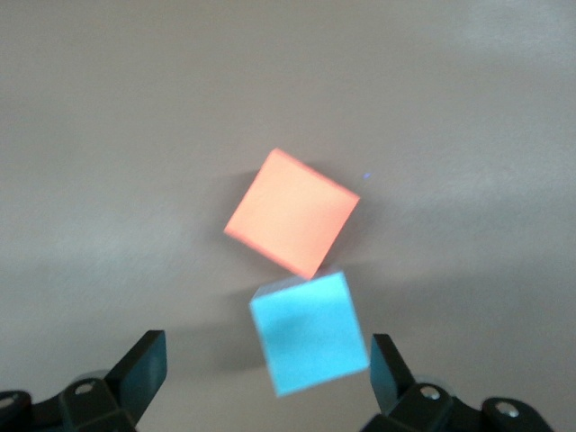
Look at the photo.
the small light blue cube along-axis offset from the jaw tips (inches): 2.1
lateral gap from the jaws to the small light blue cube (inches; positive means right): 0.9
